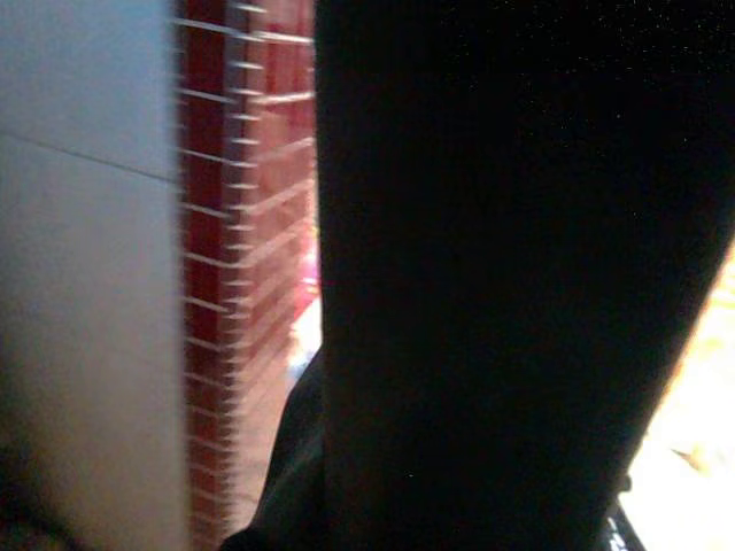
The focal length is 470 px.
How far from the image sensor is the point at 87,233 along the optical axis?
0.44 metres

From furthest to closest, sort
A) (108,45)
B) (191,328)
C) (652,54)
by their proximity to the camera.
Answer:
(191,328) → (108,45) → (652,54)

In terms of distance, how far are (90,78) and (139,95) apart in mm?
50

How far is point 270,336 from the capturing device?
506mm

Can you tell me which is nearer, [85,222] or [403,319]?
[403,319]

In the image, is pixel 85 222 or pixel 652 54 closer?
pixel 652 54

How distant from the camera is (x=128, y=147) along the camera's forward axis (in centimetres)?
38.5

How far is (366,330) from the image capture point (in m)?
0.06

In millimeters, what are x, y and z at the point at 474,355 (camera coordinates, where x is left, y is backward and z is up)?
(-14, -63, -12)

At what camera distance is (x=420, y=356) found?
6.4 cm

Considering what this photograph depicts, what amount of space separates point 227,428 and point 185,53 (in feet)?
1.15

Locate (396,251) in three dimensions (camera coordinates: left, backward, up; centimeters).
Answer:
(-0.3, -6.0, 0.2)

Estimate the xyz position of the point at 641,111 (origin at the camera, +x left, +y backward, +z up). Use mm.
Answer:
(-32, -55, 18)

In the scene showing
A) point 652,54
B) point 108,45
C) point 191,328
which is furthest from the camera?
point 191,328

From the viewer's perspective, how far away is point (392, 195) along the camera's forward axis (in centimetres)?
5.9

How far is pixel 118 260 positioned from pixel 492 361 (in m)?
0.46

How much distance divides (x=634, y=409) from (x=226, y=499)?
1.859ft

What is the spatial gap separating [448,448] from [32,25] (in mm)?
465

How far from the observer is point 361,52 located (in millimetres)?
56

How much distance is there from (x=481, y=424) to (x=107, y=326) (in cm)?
51.5

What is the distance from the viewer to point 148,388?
505 mm

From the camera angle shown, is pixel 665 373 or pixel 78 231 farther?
pixel 78 231

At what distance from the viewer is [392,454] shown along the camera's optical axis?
69 millimetres
